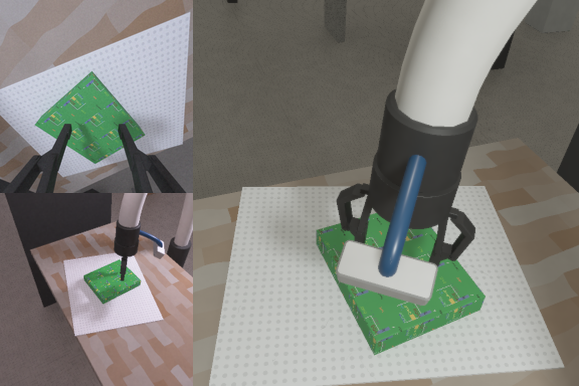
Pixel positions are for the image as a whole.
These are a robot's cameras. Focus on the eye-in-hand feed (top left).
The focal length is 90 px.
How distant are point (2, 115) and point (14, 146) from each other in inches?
3.66

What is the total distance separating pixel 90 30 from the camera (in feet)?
0.455

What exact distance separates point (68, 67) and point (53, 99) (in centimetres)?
6.8

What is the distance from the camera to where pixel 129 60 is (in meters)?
0.157

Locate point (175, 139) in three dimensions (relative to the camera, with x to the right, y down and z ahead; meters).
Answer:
(0.207, 0.113, 0.247)

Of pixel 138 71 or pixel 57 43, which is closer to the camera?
pixel 57 43

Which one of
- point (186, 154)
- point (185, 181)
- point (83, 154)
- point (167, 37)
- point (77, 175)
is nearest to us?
point (167, 37)

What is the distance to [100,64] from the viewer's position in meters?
0.157

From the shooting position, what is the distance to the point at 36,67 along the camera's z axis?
0.156m

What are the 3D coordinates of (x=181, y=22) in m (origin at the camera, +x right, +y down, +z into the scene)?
(0.124, -0.109, 0.139)

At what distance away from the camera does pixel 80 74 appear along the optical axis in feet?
0.531

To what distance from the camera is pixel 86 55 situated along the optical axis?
15.0 cm

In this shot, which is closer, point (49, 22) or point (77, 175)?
point (49, 22)

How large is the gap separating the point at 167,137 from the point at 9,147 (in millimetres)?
395

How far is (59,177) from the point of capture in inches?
11.66

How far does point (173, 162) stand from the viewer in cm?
141.4

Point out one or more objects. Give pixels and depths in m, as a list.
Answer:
- box [90,120]: 0.170 m

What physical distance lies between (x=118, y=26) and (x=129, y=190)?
2493mm
